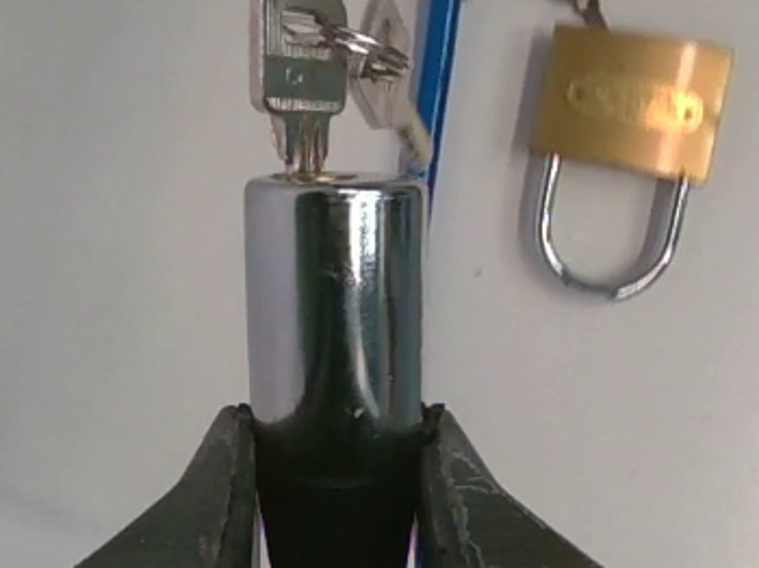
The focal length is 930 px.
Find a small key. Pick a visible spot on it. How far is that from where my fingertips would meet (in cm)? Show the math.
Where the fingertips would meet: pixel (346, 427), depth ≈ 14.9 cm
Small key: pixel (296, 72), depth ≈ 12.1 cm
Ahead = object depth − fingertip depth = 12.1 − 14.9 = -2.8 cm
Right of the fingertips ≈ -0.6 cm
Down from the fingertips ≈ -4.9 cm
Total distance = √(ahead² + right² + down²) = √((-2.8)² + (-0.6)² + (-4.9)²) = 5.7 cm
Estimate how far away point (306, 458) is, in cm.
12.0
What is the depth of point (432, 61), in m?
0.37
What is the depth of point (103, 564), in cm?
8.2
